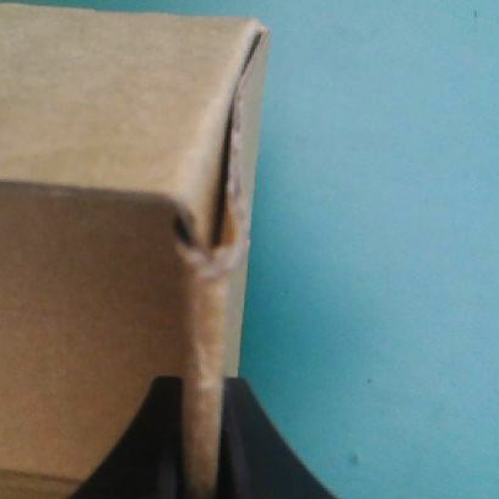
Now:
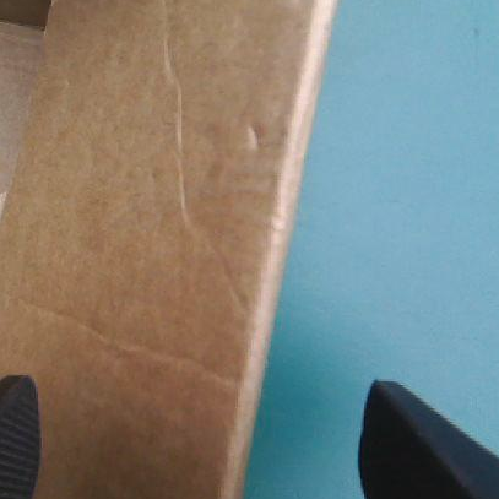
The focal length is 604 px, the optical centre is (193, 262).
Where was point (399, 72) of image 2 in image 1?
[403, 57]
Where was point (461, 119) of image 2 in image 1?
[461, 100]
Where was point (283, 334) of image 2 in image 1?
[296, 299]
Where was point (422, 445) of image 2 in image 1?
on the gripper
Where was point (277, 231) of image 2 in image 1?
moved
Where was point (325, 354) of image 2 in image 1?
[333, 317]
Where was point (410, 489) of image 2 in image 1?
on the gripper
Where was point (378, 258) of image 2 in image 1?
[381, 230]
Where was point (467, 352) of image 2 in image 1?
[461, 313]
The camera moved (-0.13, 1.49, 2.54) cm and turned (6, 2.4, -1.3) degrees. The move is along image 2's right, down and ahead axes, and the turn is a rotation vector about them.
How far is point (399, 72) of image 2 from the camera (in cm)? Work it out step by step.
Same point in image 1: (403, 57)
Lens distortion: small
Without the rotation = (403, 57) rotated by (-6, -2.4, 1.3) degrees = (373, 132)
Parallax in y = 132 − 72 = 60 px
Pixels from centre = 132 − 262 = -130 px
Depth = (focal length × move down − pixels from centre × move ahead) / parallax = (604 × 1.49 − (-130) × 2.54) / 60 = (899.96 − (-330.2)) / 60 = 1230.16 / 60 = 20.5 cm
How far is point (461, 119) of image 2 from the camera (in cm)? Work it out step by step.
Same point in image 1: (461, 100)
Lens distortion: small
Without the rotation = (461, 100) rotated by (-6, -2.4, 1.3) degrees = (429, 174)
Parallax in y = 174 − 119 = 55 px
Pixels from centre = 174 − 262 = -88 px
Depth = (focal length × move down − pixels from centre × move ahead) / parallax = (604 × 1.49 − (-88) × 2.54) / 55 = (899.96 − (-223.52)) / 55 = 1123.48 / 55 = 20.4 cm
